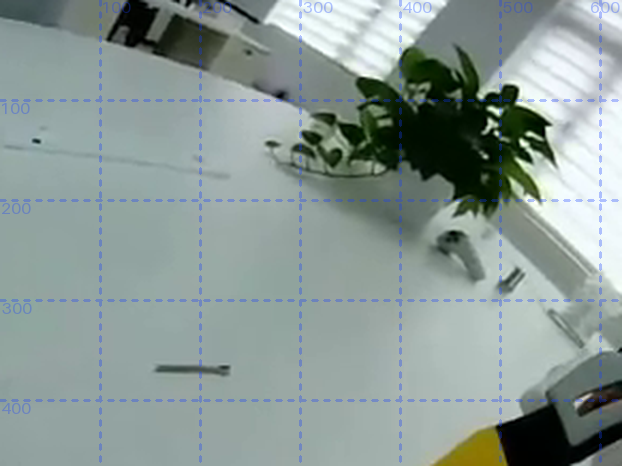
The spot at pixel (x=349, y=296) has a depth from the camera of 19.2 inches.
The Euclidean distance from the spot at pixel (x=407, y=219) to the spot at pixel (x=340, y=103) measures 101.4 inches.
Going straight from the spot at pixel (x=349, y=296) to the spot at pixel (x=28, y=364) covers 13.6 inches.
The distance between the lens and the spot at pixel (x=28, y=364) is 8.0 inches.
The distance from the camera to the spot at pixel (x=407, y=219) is 34.6 inches.
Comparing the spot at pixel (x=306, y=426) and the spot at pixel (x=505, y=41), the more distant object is the spot at pixel (x=505, y=41).
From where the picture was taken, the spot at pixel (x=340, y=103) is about 129.1 inches away.
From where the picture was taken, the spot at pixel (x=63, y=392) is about 8.0 inches away.
